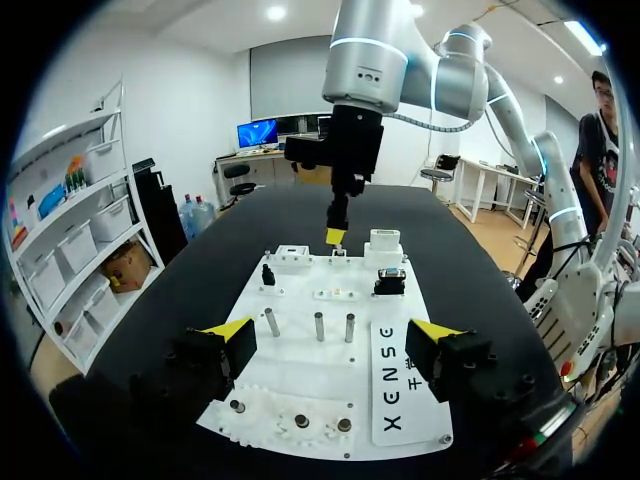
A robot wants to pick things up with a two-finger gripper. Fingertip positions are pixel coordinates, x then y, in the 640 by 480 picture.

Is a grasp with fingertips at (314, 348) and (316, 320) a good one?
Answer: Yes

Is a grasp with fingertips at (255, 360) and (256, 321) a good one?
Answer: No

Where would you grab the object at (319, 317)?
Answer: [[308, 319], [312, 351]]

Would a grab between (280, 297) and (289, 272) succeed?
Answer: No

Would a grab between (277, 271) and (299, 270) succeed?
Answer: No

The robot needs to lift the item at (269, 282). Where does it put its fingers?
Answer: [[254, 281], [287, 286]]

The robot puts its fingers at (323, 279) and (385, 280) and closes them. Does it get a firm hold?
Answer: No

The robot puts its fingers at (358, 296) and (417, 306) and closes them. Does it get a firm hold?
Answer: No

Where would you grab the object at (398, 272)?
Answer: [[356, 289], [419, 289]]

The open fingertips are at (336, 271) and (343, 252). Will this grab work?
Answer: Yes

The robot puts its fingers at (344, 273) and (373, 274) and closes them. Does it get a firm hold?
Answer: No

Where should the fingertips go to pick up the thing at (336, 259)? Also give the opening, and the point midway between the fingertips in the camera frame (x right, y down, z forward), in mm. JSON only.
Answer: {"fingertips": [[324, 261], [352, 261]], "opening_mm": 44, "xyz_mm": [14, 27, 341]}

